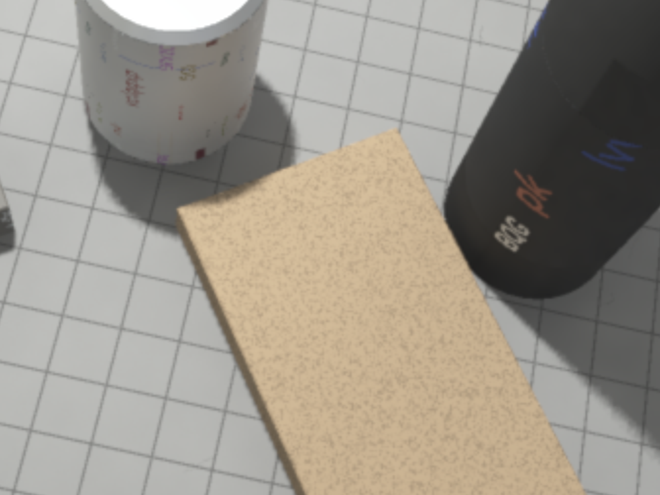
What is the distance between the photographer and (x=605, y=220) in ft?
1.579

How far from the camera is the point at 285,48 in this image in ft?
1.942

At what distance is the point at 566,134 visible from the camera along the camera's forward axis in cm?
44.0

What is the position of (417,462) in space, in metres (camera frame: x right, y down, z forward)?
(0.034, 0.084, 0.510)

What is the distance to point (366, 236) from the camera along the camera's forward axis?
54.1 centimetres

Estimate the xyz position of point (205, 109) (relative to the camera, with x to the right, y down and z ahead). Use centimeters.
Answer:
(-5.0, -5.5, 51.8)

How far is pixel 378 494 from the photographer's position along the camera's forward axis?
50.3 cm

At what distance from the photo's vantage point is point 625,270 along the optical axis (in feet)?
1.886

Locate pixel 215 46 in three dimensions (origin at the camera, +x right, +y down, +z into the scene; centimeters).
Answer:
(-4.2, -7.3, 47.3)

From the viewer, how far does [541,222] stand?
49.5 cm

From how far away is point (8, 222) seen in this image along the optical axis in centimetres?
53.1

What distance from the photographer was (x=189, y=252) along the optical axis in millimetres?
545
